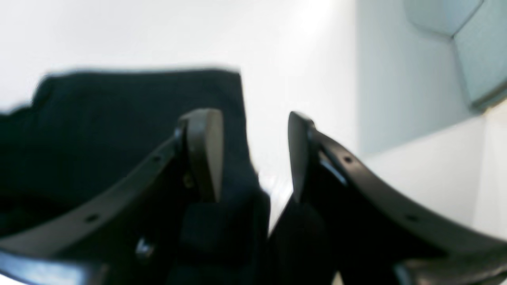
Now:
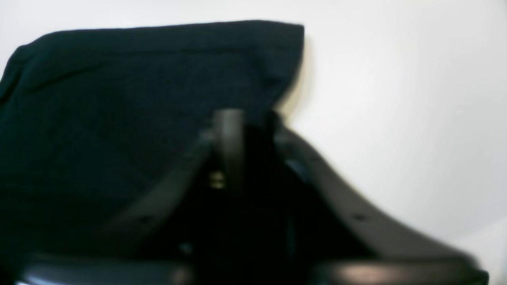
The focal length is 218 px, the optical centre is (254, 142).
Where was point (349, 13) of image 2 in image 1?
[264, 78]
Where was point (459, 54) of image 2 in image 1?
[316, 97]
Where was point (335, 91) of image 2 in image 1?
[259, 113]
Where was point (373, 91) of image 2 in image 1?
[277, 113]
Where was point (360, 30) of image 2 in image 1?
[270, 85]
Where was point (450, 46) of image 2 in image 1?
[312, 93]
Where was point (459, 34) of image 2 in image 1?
[316, 88]
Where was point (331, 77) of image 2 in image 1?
[256, 107]
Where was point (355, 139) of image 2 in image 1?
[270, 136]
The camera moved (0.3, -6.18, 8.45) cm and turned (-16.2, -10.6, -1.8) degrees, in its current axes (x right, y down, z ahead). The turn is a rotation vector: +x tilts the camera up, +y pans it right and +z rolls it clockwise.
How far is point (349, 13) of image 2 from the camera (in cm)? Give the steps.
Same point in image 1: (264, 78)
Lens distortion: small
Without the rotation = (264, 78) rotated by (16.2, 10.6, 1.8) degrees = (313, 1)
Parallax in x = 313 - 349 = -36 px
Pixels from centre = 313 - 254 = 59 px
Depth = (focal length * move right - pixels from centre * move ahead) / parallax = (218 * 0.3 - 59 * 8.45) / (-36) = (65.4 - 498.55) / (-36) = -433.15 / (-36) = 12.0 cm
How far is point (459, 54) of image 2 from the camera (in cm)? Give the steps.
Same point in image 1: (316, 97)
Lens distortion: small
Without the rotation = (316, 97) rotated by (16.2, 10.6, 1.8) degrees = (376, 23)
Parallax in x = 376 - 459 = -83 px
Pixels from centre = 376 - 254 = 122 px
Depth = (focal length * move right - pixels from centre * move ahead) / parallax = (218 * 0.3 - 122 * 8.45) / (-83) = (65.4 - 1030.9) / (-83) = -965.5 / (-83) = 11.6 cm
